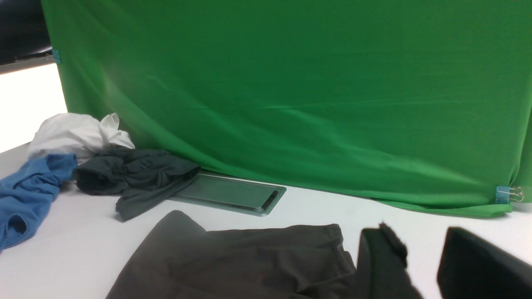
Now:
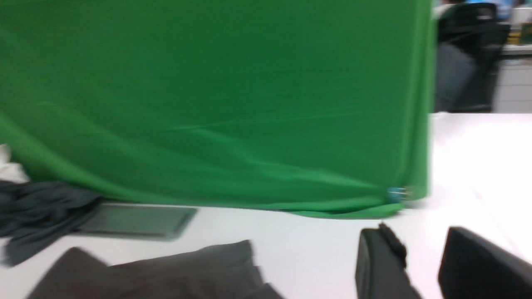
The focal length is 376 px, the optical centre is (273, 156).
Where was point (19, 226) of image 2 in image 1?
[128, 186]
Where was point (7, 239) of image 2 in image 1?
[118, 197]
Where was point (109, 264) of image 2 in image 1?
[206, 229]
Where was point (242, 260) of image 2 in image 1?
[330, 243]
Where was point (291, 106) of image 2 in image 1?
[394, 91]
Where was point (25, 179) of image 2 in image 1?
[132, 146]
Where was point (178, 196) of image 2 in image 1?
[268, 173]
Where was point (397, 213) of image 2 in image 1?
[505, 215]
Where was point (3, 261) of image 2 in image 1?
[115, 216]
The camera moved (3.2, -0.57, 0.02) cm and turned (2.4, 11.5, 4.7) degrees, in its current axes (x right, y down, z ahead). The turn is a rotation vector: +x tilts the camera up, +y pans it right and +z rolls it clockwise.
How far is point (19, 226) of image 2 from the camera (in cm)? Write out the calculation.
In image 1: (128, 186)
Lens distortion: small
Without the rotation = (128, 186) rotated by (-2.4, -11.5, -4.7) degrees = (36, 222)
Disparity in x = 36 - 19 = 17 px
Pixels from centre = 36 - 273 = -237 px
Depth = (focal length · move right - pixels from centre · move ahead) / disparity = (376 · 3.2 - (-237) · 0.02) / 17 = (1203.2 - (-4.74)) / 17 = 1207.94 / 17 = 71.1 cm
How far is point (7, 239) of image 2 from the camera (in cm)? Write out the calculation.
In image 1: (118, 197)
Lens distortion: small
Without the rotation = (118, 197) rotated by (-2.4, -11.5, -4.7) degrees = (24, 236)
Disparity in x = 24 - 7 = 17 px
Pixels from centre = 24 - 273 = -249 px
Depth = (focal length · move right - pixels from centre · move ahead) / disparity = (376 · 3.2 - (-249) · 0.02) / 17 = (1203.2 - (-4.98)) / 17 = 1208.18 / 17 = 71.1 cm
